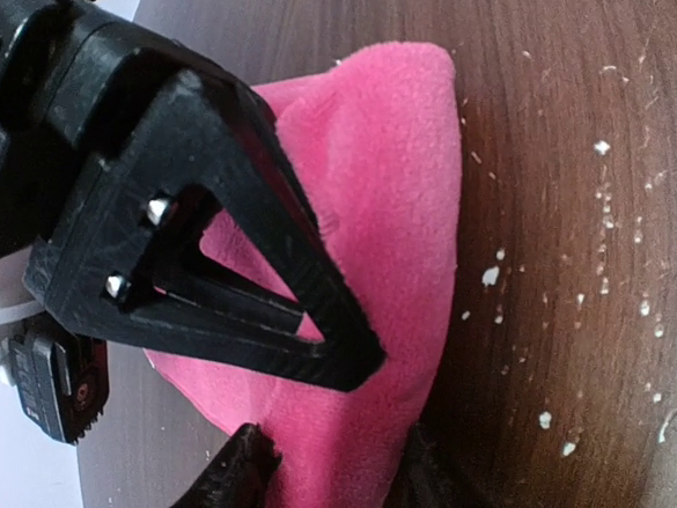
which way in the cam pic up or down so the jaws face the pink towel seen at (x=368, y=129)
Up
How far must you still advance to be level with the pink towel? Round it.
About 3 centimeters
